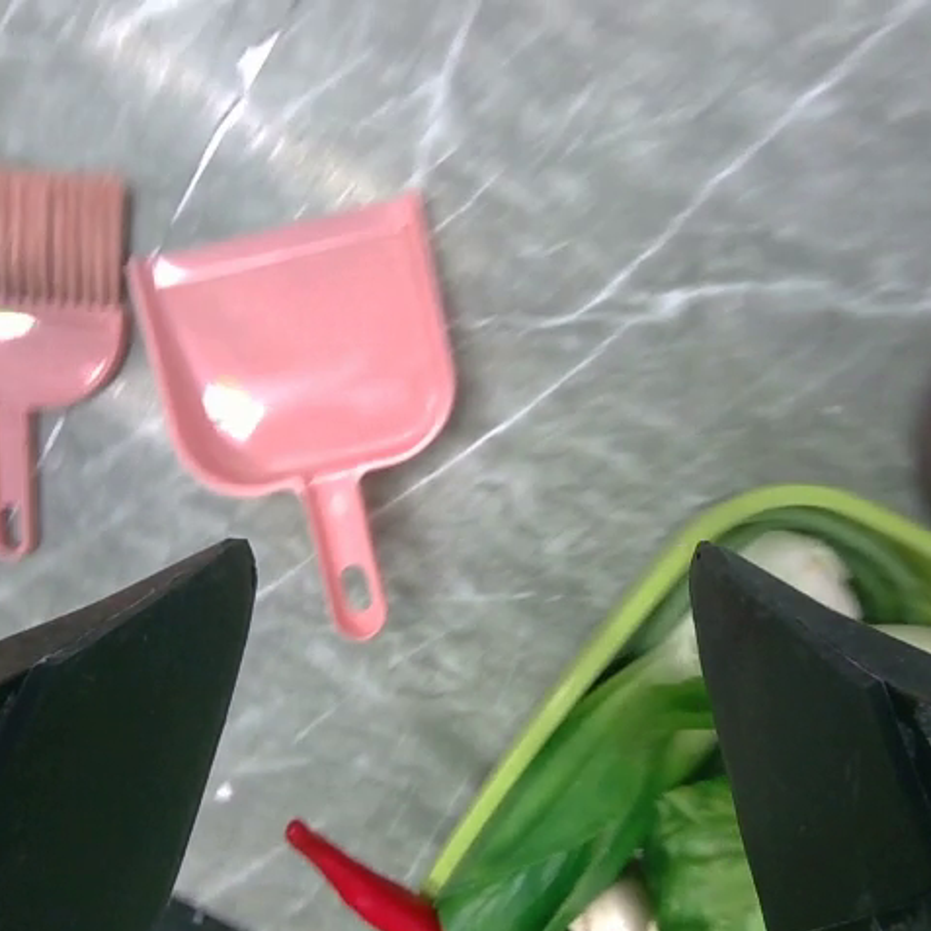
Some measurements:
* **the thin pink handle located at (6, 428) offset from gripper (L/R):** left 0.248 m
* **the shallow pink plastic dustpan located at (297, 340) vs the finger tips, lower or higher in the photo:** higher
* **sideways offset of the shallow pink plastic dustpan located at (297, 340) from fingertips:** left 0.097 m
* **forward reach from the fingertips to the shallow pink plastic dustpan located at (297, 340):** 0.213 m
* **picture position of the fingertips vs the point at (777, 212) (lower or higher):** lower
